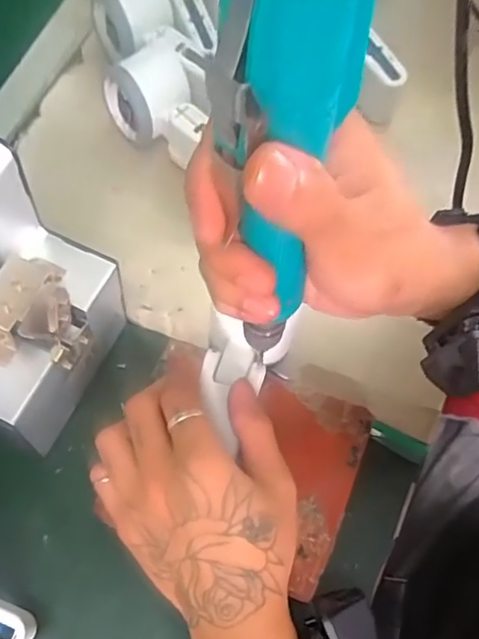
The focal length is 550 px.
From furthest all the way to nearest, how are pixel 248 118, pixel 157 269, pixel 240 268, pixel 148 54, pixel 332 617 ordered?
pixel 148 54 > pixel 157 269 > pixel 332 617 > pixel 240 268 > pixel 248 118

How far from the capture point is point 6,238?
13.56 inches

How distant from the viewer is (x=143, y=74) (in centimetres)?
47.9

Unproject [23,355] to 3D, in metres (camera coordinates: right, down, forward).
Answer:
(-0.129, 0.024, 0.314)

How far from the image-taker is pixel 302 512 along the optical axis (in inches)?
12.76

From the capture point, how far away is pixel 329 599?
0.286 m

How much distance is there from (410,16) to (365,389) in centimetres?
35.9

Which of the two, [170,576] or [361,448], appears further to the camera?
[361,448]

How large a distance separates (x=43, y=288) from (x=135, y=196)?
0.181 metres

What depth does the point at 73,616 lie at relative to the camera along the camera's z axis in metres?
0.311

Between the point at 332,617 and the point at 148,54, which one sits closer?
the point at 332,617

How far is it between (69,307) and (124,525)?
0.443ft

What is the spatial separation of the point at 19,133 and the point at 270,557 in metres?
0.413

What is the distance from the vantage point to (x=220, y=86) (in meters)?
0.195

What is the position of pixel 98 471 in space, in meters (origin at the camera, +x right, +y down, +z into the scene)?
(-0.084, 0.091, 0.302)

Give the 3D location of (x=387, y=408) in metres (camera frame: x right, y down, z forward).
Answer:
(0.106, 0.071, 0.410)

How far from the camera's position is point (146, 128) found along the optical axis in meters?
0.484

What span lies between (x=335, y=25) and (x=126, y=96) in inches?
12.86

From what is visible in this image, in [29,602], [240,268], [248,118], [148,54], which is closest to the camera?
[248,118]

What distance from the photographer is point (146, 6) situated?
1.692ft

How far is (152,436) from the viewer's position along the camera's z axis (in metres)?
0.289

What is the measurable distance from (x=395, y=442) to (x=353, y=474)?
5.7 cm

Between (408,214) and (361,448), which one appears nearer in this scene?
(408,214)
